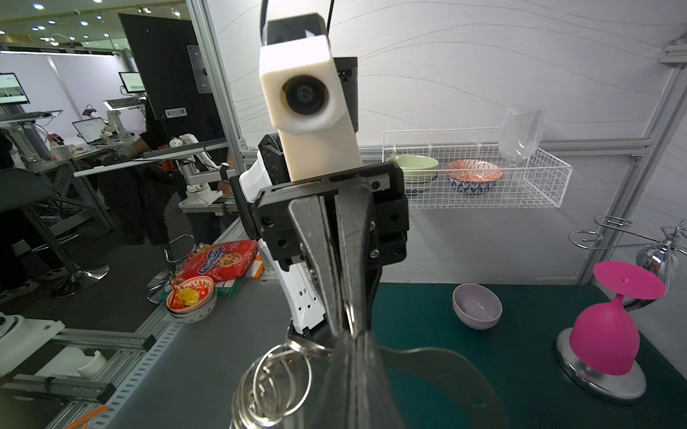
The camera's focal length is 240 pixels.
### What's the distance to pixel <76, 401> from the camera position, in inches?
21.1in

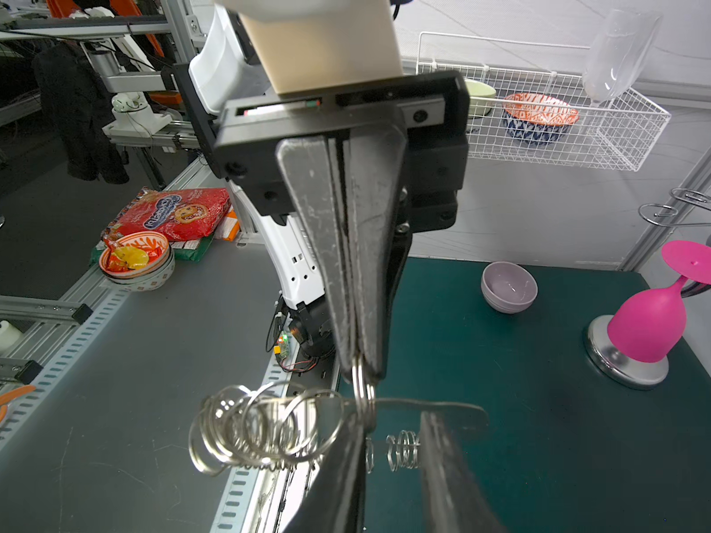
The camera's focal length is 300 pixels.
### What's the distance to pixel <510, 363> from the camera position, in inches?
22.5in

